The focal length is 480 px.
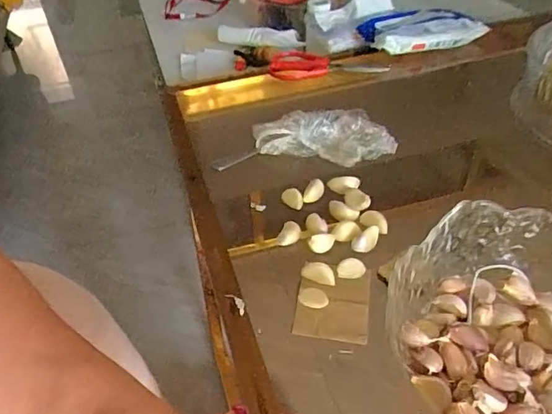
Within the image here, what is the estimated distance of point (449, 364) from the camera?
31.8 centimetres

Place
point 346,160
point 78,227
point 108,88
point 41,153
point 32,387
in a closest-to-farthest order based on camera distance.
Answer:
1. point 32,387
2. point 346,160
3. point 78,227
4. point 41,153
5. point 108,88

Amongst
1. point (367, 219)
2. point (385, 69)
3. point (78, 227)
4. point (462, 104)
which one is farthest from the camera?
point (78, 227)

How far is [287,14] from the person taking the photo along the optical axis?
2.845ft

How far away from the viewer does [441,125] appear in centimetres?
88.3

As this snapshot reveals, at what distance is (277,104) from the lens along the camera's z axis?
75.9cm

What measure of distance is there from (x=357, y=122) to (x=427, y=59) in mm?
262

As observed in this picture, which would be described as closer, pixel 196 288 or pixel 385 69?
pixel 385 69

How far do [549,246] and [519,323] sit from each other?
0.060 metres

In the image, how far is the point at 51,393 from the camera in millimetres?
209

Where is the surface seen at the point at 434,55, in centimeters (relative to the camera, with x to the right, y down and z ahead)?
(23.4, -22.5, 73.2)

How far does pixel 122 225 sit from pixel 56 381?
3.058 ft

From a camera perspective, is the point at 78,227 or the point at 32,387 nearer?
the point at 32,387

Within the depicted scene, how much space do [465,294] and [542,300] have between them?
0.182 ft

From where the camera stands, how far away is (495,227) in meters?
0.364

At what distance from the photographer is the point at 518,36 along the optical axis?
746 millimetres

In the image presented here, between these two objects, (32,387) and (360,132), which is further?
(360,132)

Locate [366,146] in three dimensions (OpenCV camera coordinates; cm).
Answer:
(9.9, -6.7, 54.2)

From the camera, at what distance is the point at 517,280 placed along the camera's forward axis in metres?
0.373

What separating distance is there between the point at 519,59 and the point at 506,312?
0.565 m

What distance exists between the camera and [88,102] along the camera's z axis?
65.73 inches

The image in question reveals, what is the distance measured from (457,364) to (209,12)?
0.963 m

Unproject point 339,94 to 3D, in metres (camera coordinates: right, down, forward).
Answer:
(0.097, -0.175, 0.761)
